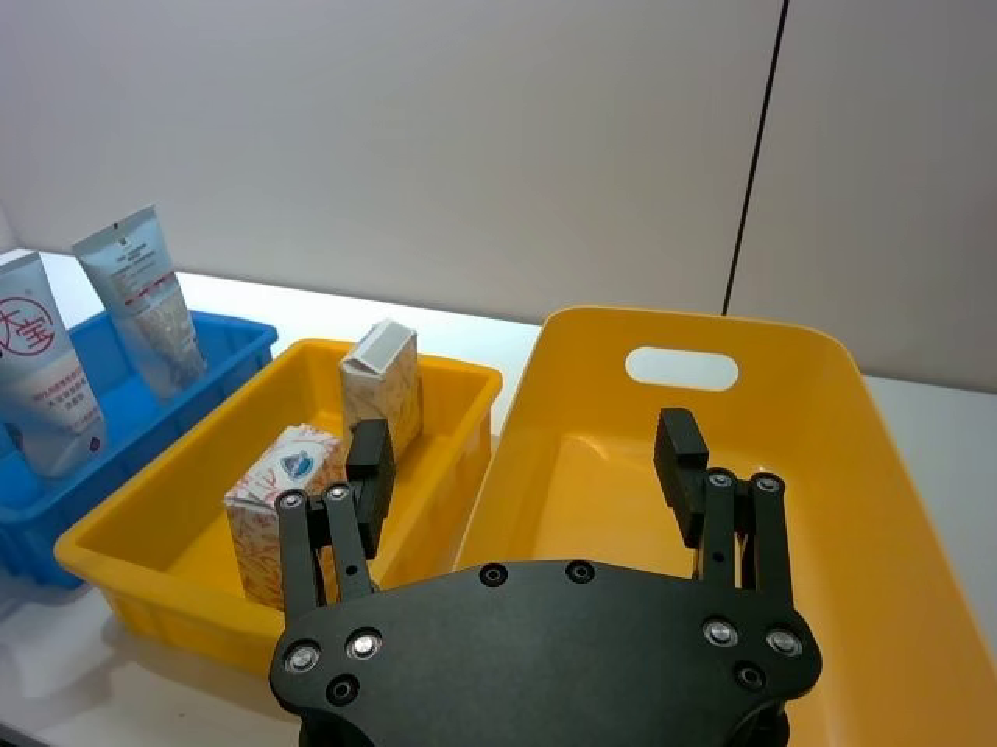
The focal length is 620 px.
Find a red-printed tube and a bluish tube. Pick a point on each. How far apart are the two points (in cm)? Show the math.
Red-printed tube: at (47, 382), depth ≈ 39.6 cm
Bluish tube: at (147, 304), depth ≈ 46.5 cm
Difference in the image plane ≈ 6.4 cm
Depth difference = 46.5 − 39.6 = 6.9 cm
Total distance = √(difference in the image plane² + depth difference²) = √(6.4² + 6.9²) = 9.4 cm
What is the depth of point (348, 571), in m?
0.140
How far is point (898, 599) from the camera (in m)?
0.292
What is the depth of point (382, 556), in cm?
31.9
